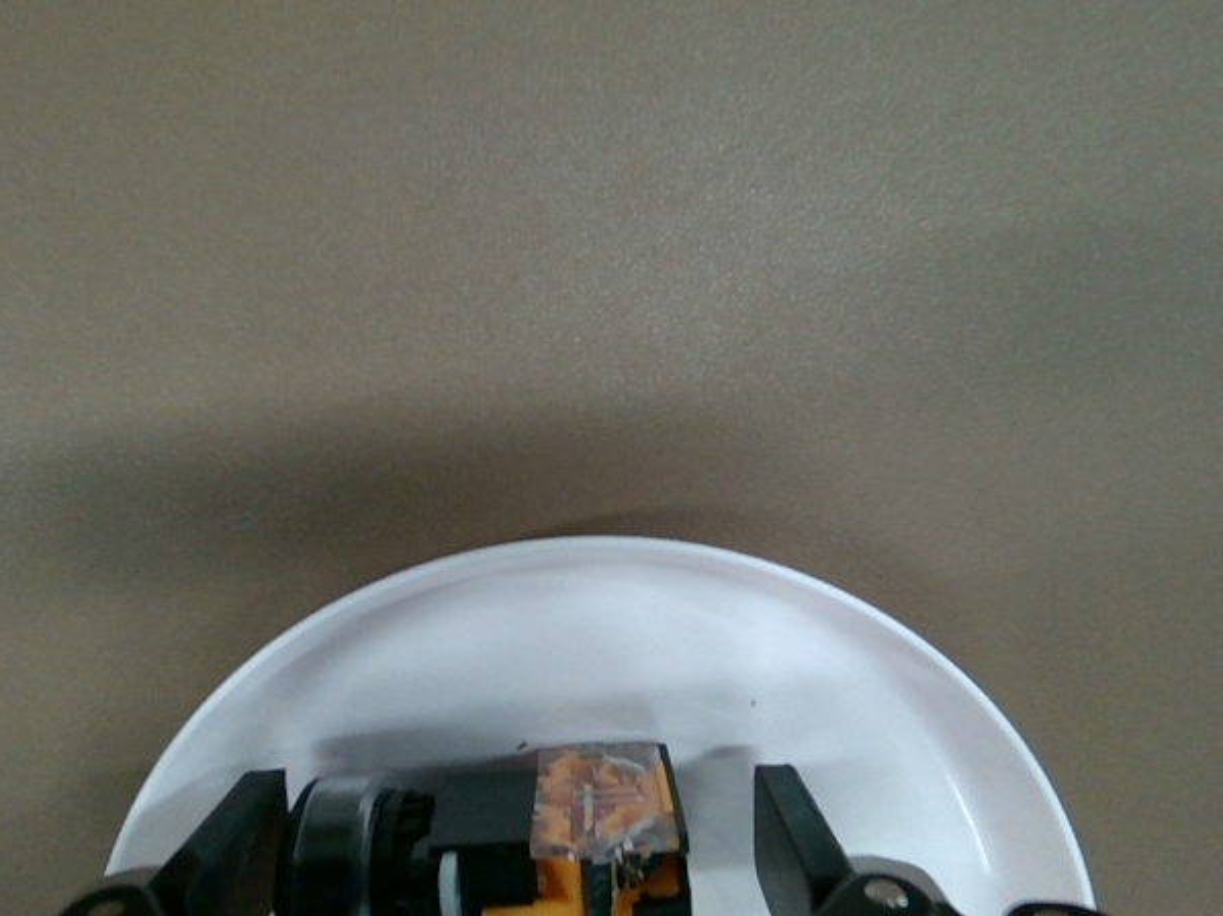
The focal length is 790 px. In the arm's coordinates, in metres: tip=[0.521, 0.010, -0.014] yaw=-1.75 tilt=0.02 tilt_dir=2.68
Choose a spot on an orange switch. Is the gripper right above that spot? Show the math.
Orange switch: at (571, 851)
Going straight down, the gripper lands at: (520, 782)
Offset right in the picture: about 0.010 m
Offset up in the picture: about 0.010 m, ignoring height (the point only appears below the landing spot because of the viewpoint)
Picture right, in the arm's axes = (cos(yaw), sin(yaw)) = (cos(-1.75), sin(-1.75)) = (-0.178, -0.984)
Picture up, in the arm's axes = (-sin(yaw), cos(yaw)) = (0.984, -0.178)
Move = offset right * picture right + offset up * picture up = 0.010 * (-0.178, -0.984) + 0.010 * (0.984, -0.178) = (0.008, -0.012) m
New position = tip + move = (0.521, 0.010) + (0.008, -0.012) = (0.529, -0.002) m
Length of the move = sqrt(0.008^2 + (-0.012)^2) = 0.014 m
Lined up (within 0.02 m)? 0.014 < 0.02, so yes
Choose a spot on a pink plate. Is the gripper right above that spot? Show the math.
Pink plate: at (630, 624)
Going straight down, the gripper lands at: (520, 782)
Offset right in the picture: about 0.021 m
Offset up in the picture: about 0.038 m
Picture right, in the arm's axes = (cos(yaw), sin(yaw)) = (cos(-1.75), sin(-1.75)) = (-0.178, -0.984)
Picture up, in the arm's axes = (-sin(yaw), cos(yaw)) = (0.984, -0.178)
Move = offset right * picture right + offset up * picture up = 0.021 * (-0.178, -0.984) + 0.038 * (0.984, -0.178) = (0.034, -0.027) m
New position = tip + move = (0.521, 0.010) + (0.034, -0.027) = (0.555, -0.017) m
Length of the move = sqrt(0.034^2 + (-0.027)^2) = 0.043 m
Lined up (within 0.02 m)? 0.043 >= 0.02, so no
